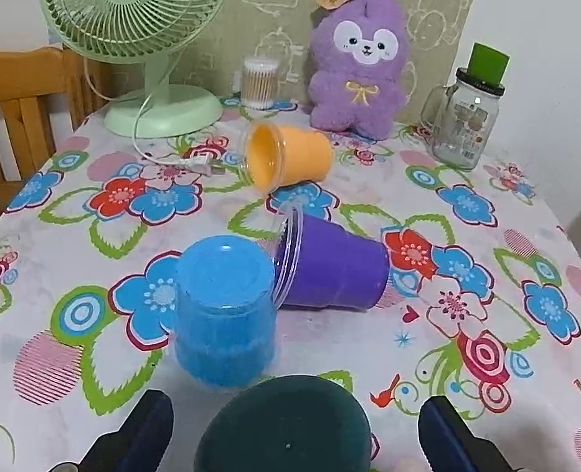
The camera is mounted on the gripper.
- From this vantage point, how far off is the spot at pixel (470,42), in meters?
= 0.53
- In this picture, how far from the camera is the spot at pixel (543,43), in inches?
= 20
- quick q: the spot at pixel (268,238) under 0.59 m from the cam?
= yes
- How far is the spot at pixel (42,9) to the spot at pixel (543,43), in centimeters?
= 75
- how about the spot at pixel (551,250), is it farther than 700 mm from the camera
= no
